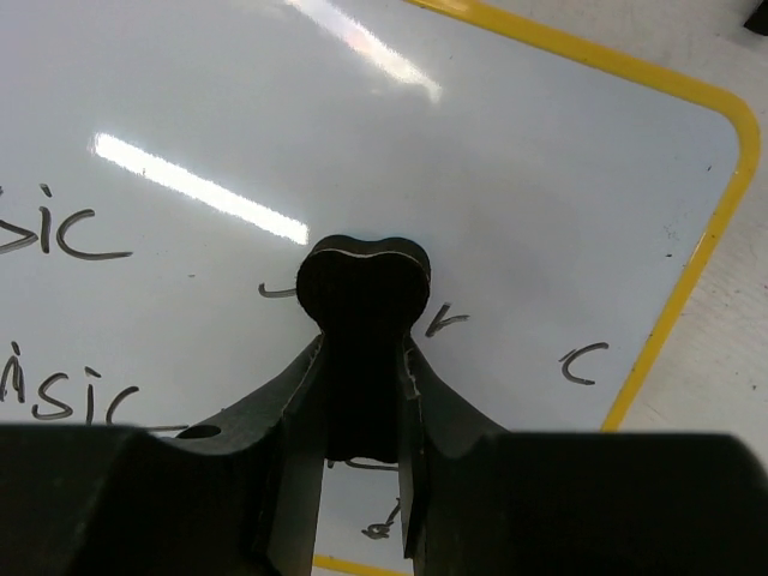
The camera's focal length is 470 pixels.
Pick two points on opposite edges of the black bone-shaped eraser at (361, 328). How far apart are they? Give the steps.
Real span ≈ 6.9 cm
Edge pixels: (359, 457), (364, 242)
Span in pixels = √((364 - 359)² + (457 - 242)²) = 215 px
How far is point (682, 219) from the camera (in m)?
0.172
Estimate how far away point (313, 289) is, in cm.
13.6
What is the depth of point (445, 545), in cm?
6.1
